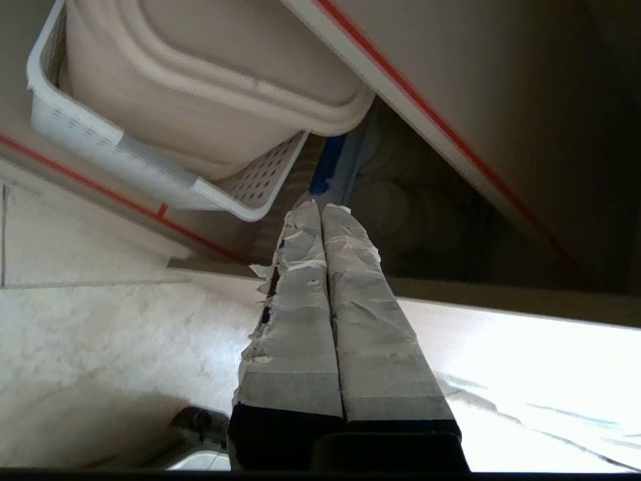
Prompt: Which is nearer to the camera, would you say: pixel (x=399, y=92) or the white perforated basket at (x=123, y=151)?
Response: Pixel (x=399, y=92)

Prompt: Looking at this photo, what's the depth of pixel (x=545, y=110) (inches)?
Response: 16.4 inches

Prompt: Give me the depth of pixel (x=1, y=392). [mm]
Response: 525 millimetres

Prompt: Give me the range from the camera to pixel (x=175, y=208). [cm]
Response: 60.8 centimetres

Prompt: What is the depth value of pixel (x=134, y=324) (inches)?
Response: 25.3 inches

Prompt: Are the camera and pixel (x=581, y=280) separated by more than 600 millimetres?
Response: Nope

